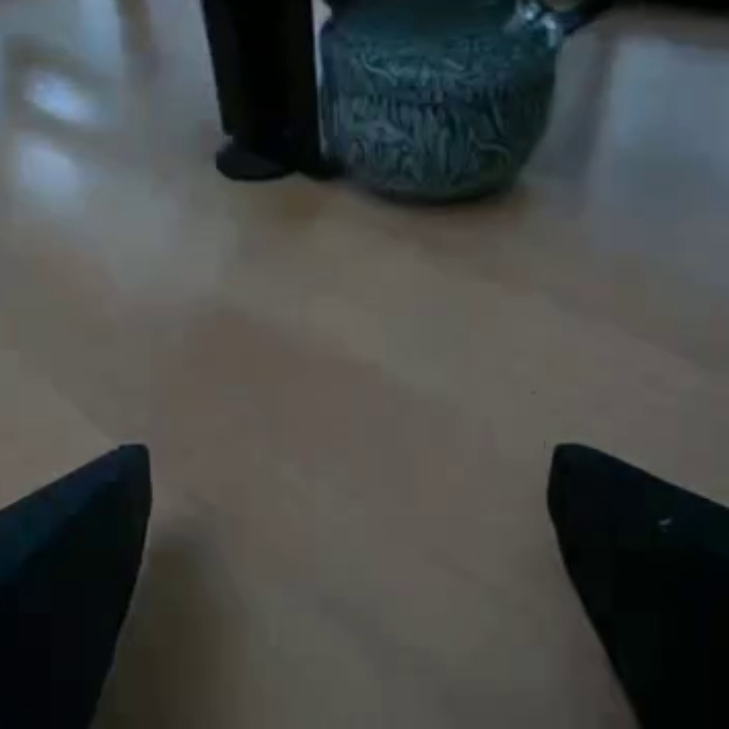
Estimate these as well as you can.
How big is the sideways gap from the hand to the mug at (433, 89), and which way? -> 2.4 centimeters right
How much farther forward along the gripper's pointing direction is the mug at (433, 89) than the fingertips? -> Roughly 7.7 centimeters
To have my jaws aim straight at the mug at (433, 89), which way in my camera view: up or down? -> Up
